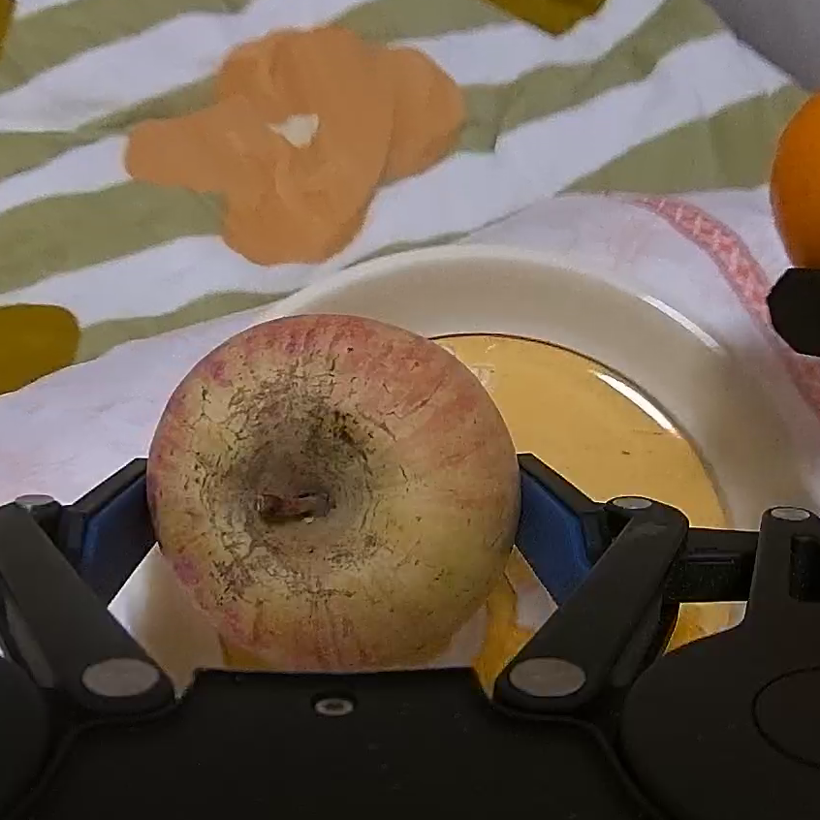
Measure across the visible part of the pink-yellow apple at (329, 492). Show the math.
Actual size ≈ 6.7 cm
Endpoints: (148, 492), (520, 492)
Apparent size = 520 − 148 = 372 px
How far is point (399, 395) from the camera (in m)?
0.122
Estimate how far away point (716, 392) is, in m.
0.213
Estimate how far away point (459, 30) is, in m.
0.628
